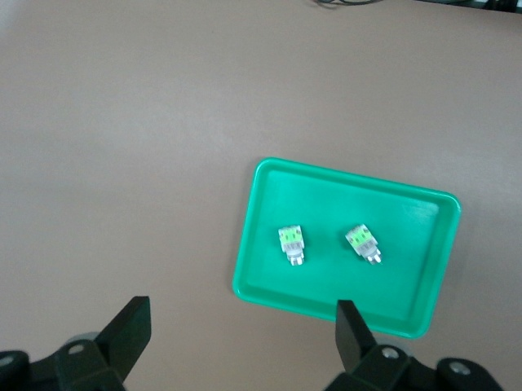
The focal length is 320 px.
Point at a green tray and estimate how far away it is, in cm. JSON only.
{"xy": [412, 220], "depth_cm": 53.1}
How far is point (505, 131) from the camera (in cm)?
50.5
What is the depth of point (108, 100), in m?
0.556
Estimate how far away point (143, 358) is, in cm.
60.4
